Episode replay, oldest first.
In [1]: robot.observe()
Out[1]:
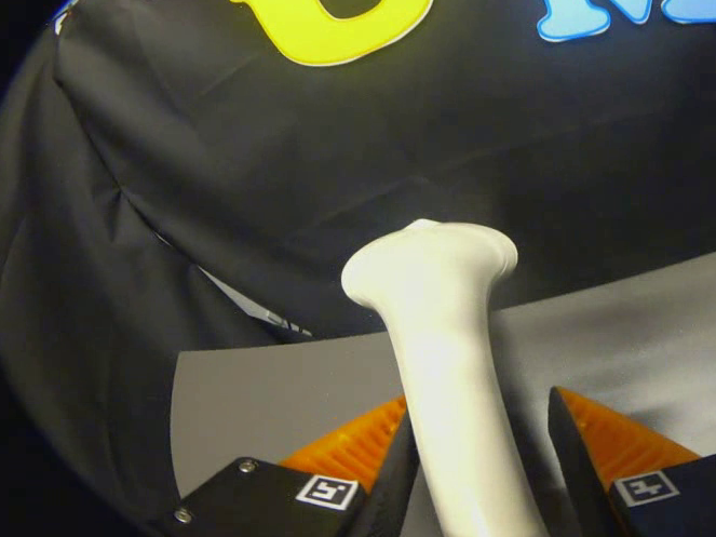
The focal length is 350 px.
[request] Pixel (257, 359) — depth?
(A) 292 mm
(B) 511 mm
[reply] A
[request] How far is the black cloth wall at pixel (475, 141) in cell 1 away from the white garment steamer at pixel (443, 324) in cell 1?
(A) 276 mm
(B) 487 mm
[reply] B
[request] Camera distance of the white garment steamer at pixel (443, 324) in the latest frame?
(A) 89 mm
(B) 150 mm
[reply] B
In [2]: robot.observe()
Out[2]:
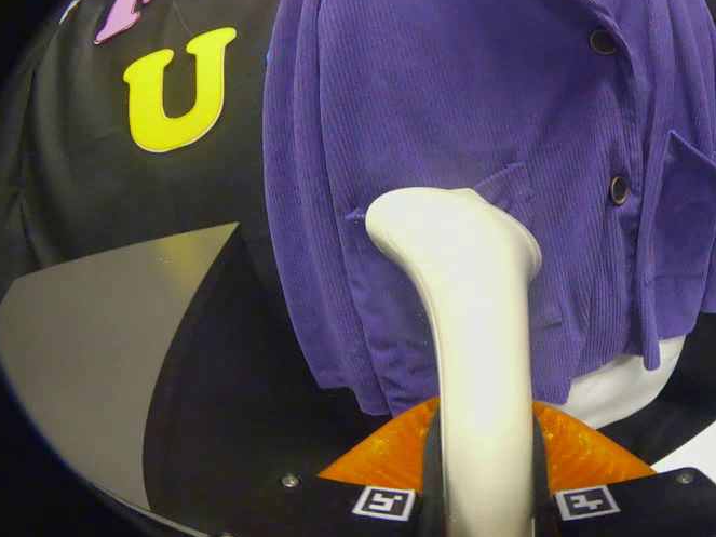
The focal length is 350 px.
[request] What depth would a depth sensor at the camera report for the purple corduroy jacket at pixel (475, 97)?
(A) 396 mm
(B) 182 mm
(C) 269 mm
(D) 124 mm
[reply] B
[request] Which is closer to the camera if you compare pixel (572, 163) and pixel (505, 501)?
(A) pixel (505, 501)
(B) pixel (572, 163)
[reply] A
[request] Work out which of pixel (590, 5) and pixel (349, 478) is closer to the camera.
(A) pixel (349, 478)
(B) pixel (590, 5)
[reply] A
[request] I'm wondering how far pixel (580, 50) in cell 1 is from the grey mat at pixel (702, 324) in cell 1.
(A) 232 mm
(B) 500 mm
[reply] B
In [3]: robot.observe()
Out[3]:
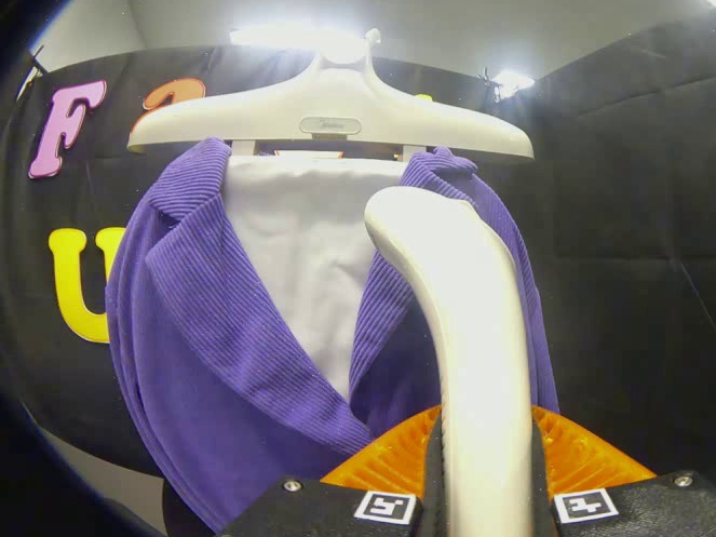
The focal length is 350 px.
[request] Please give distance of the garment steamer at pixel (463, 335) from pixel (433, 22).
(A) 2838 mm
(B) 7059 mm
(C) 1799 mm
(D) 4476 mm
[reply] A
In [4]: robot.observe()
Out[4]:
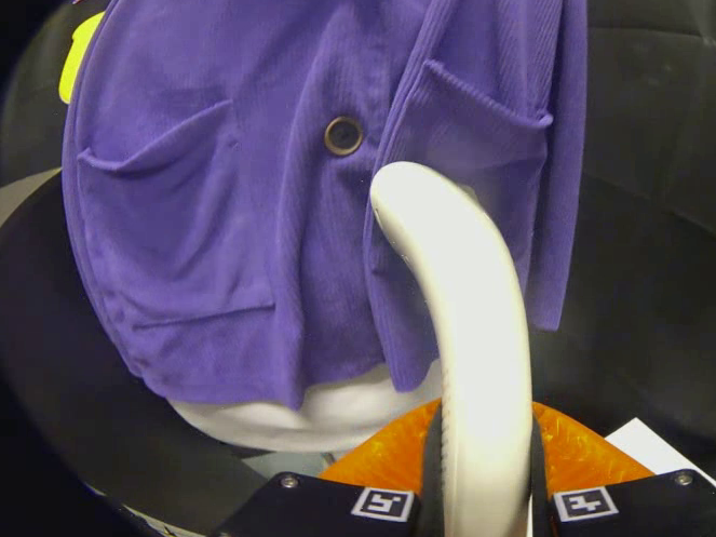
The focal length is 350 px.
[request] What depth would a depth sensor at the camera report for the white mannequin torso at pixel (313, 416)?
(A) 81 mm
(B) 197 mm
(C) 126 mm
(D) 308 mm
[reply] B
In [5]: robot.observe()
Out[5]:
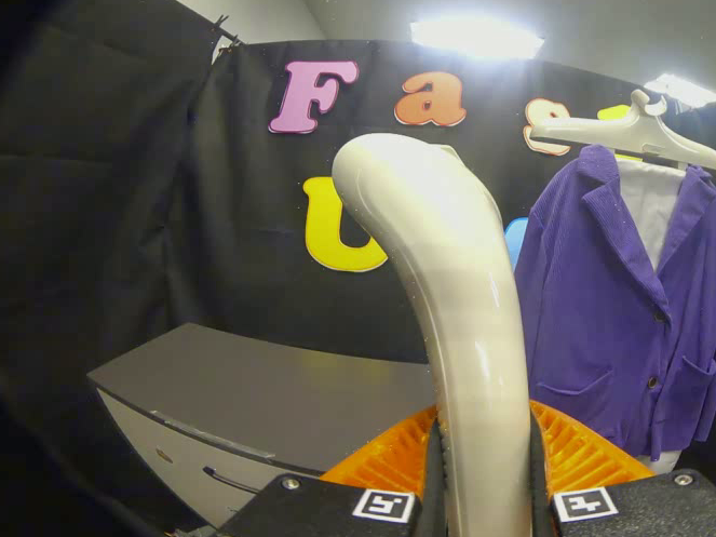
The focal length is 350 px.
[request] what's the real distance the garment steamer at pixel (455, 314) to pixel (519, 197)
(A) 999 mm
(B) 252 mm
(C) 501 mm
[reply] A
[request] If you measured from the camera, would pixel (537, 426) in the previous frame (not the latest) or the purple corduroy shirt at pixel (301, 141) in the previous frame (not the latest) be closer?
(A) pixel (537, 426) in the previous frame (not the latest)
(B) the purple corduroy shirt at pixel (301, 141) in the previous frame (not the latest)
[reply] A
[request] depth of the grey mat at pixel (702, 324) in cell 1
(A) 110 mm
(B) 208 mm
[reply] A
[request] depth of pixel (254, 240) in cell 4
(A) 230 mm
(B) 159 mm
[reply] B
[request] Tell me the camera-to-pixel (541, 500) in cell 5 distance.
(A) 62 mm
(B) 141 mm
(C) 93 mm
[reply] A
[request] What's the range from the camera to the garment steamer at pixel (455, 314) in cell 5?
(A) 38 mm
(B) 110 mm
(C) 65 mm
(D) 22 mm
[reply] B
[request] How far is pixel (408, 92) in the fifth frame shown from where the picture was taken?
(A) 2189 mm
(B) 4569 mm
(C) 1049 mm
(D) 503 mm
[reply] C
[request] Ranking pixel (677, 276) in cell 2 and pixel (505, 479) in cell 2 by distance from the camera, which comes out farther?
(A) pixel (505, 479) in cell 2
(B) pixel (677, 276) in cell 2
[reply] B
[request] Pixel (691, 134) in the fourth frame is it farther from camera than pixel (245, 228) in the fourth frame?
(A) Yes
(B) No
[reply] A
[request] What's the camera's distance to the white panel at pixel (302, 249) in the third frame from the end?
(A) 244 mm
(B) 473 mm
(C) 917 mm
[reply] A
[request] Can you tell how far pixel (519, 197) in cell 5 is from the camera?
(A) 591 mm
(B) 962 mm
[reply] B
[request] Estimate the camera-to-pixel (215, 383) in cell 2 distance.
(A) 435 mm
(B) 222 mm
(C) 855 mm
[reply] B
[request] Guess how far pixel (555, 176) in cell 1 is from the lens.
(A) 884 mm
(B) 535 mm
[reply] B
